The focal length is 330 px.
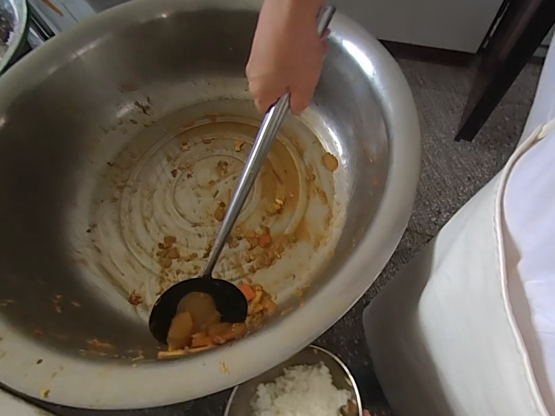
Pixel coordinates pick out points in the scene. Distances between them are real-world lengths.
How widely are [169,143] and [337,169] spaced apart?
0.429 m

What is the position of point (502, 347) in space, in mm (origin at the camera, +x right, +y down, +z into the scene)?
(136, 83, 199)

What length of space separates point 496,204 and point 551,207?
3.5cm

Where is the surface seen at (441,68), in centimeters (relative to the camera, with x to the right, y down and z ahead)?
(92.7, -79.2, 175.0)

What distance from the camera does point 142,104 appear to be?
0.841 m

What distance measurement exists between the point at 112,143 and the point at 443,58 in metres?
1.759

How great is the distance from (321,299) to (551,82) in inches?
12.39

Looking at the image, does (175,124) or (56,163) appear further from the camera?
(175,124)

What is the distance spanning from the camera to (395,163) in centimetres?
47.0

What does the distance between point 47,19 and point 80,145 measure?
1.450m

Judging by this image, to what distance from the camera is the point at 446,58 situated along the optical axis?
1.739 metres

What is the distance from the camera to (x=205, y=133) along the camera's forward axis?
2.724 feet

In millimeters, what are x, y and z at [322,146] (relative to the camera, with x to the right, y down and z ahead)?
(108, -152, 772)

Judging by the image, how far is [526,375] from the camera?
0.177 meters

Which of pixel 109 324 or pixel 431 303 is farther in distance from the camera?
pixel 109 324

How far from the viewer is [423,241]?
4.417ft

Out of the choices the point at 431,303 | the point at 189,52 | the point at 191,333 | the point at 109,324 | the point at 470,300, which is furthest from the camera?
the point at 189,52

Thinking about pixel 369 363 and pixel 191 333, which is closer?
pixel 191 333

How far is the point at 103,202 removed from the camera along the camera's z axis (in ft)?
2.522

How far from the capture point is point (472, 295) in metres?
0.246

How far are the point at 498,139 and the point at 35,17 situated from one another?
7.988ft

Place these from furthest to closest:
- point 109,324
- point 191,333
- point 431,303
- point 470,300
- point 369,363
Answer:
1. point 369,363
2. point 109,324
3. point 191,333
4. point 431,303
5. point 470,300

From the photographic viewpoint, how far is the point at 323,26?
26.9cm
